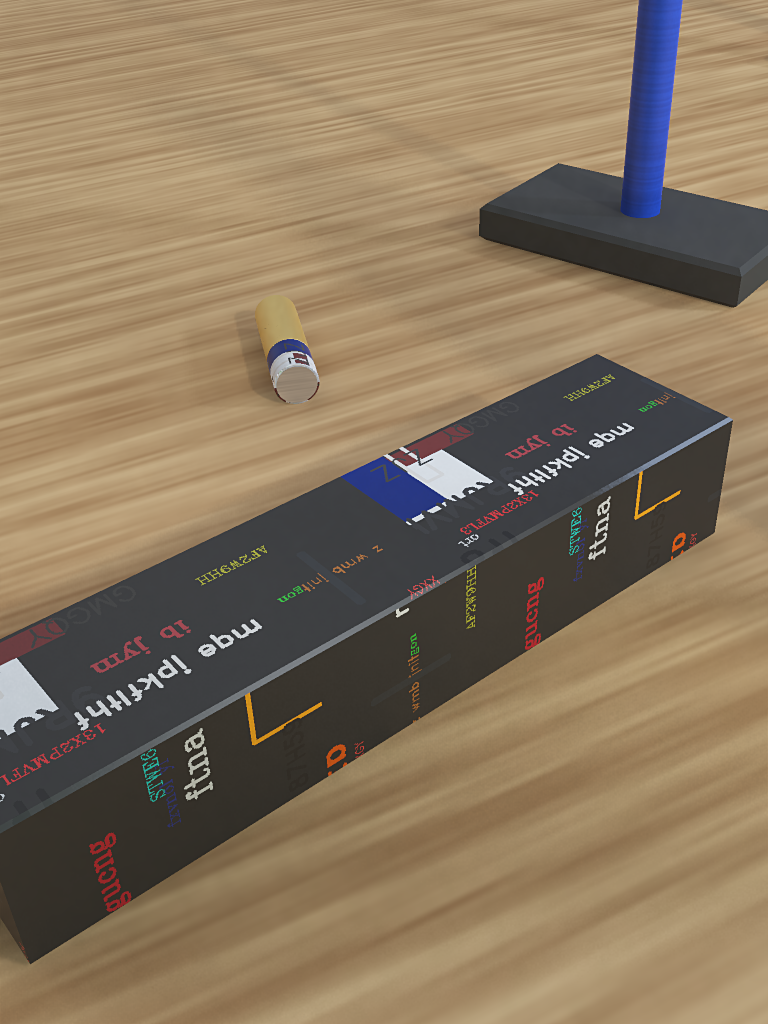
[INFO] the battery distance to camera: 37cm.
